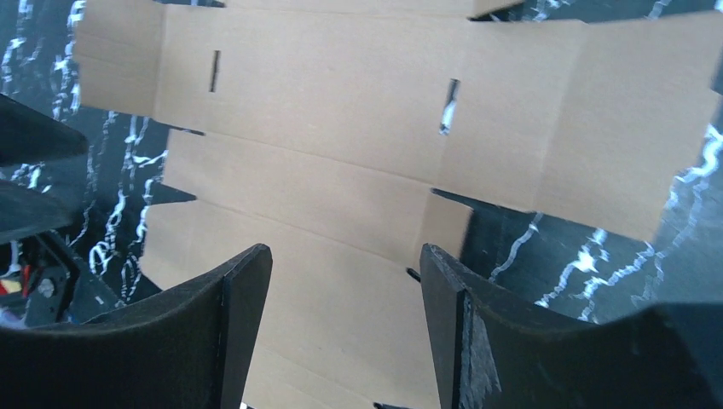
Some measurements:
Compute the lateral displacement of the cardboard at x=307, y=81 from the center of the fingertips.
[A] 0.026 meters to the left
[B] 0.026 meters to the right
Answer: A
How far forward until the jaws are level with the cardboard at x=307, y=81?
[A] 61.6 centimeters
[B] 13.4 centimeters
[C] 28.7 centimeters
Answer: B
